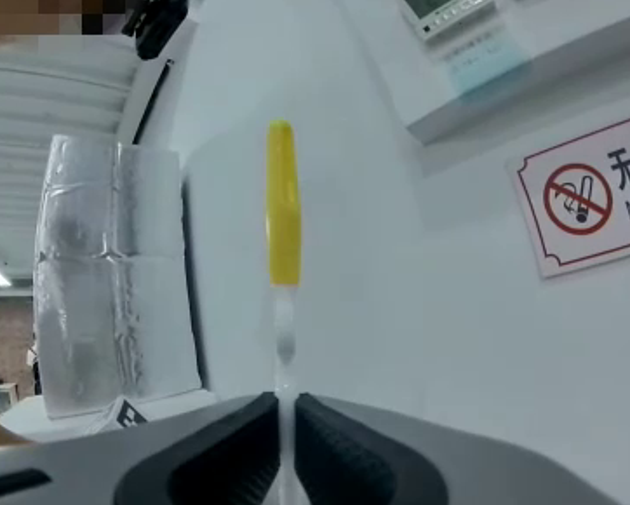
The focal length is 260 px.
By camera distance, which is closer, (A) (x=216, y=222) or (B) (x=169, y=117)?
(A) (x=216, y=222)

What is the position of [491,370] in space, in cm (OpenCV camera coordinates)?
(17.9, 11.4, 22.5)

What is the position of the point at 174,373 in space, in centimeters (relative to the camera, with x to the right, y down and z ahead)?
(-32.5, 28.4, 52.6)

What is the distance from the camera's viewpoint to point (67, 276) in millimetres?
421

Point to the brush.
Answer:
(279,350)

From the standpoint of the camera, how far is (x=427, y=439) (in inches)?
2.59

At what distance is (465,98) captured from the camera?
0.729 feet

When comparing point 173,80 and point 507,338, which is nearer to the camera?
point 507,338

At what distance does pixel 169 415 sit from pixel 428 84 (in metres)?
0.68

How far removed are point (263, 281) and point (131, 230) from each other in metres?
0.38

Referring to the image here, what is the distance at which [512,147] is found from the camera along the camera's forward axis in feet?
0.74

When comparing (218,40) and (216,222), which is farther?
(218,40)

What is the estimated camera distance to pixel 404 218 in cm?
30.4

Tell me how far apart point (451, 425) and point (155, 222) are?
2.369ft

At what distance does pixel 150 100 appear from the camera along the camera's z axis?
1223mm

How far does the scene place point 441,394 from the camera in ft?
0.84

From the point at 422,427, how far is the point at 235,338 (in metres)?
0.49

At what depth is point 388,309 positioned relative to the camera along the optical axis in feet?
1.01
